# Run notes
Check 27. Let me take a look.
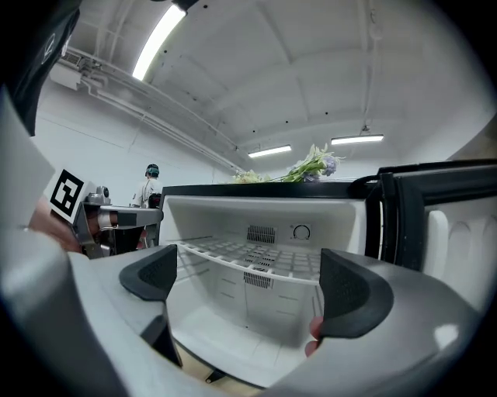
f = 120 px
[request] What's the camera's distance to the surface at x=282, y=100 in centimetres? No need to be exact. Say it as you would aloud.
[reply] Two hundred thirty-seven centimetres.
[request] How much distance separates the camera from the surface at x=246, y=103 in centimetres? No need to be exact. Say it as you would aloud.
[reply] Two hundred sixty centimetres.
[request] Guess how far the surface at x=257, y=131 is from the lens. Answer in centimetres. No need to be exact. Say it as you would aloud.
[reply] Three hundred sixty-six centimetres.
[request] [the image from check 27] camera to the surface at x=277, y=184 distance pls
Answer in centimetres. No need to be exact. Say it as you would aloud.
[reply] Fifteen centimetres.
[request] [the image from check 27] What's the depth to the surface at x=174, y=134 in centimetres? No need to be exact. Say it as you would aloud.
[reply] Two hundred forty-nine centimetres.
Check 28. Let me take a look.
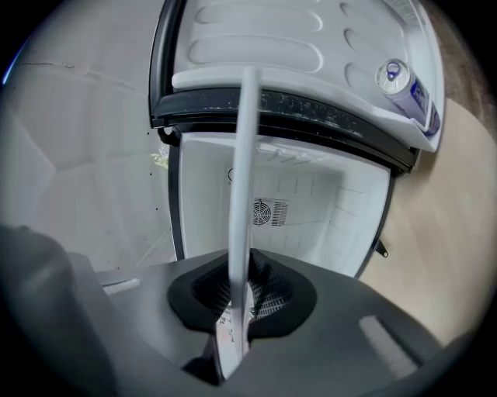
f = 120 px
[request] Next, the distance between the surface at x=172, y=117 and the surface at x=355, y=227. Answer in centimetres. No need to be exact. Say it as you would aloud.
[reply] Forty-five centimetres.
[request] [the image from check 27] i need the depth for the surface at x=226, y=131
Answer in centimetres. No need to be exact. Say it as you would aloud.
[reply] Three hundred seventy centimetres.
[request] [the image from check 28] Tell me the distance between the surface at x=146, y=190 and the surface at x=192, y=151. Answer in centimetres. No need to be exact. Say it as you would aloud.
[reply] Three hundred seventy-eight centimetres.
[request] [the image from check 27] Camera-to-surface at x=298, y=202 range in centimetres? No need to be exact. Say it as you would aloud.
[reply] Fourteen centimetres.
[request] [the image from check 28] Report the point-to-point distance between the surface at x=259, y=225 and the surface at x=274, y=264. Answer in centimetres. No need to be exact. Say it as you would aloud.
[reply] Thirty-four centimetres.
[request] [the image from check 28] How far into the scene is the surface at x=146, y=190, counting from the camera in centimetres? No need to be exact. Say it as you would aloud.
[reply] Two hundred seventy-three centimetres.
